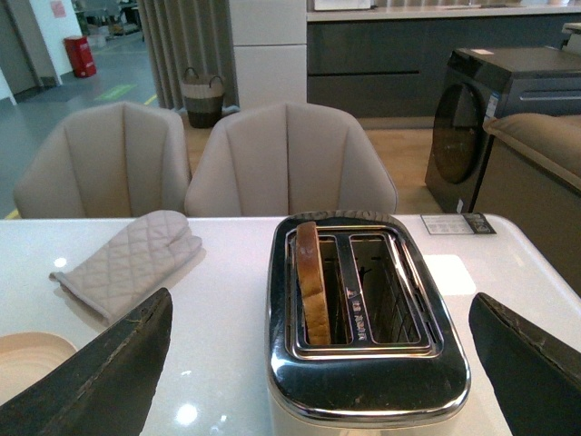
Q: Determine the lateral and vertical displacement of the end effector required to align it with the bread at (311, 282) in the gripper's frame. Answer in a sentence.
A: The sideways and vertical offset from the gripper's axis to the bread at (311, 282) is 0.9 centimeters to the right and 12.2 centimeters down.
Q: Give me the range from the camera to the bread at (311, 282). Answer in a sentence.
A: Seen from the camera, the bread at (311, 282) lies at a depth of 29.8 centimeters.
